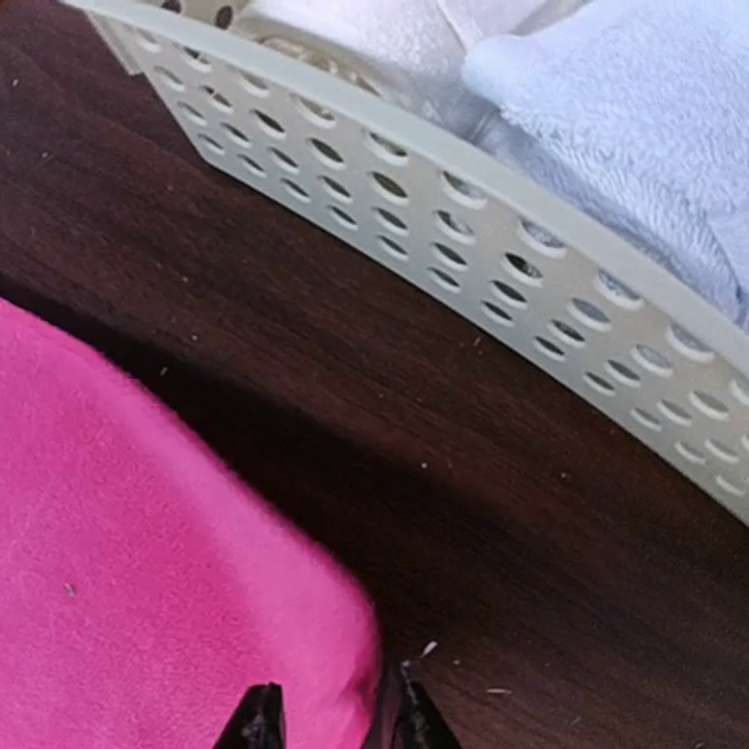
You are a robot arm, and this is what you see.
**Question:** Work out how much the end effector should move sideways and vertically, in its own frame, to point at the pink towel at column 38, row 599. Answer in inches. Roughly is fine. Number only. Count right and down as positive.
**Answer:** [-4, 1]

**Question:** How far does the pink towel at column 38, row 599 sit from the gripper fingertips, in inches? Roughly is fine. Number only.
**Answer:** 4

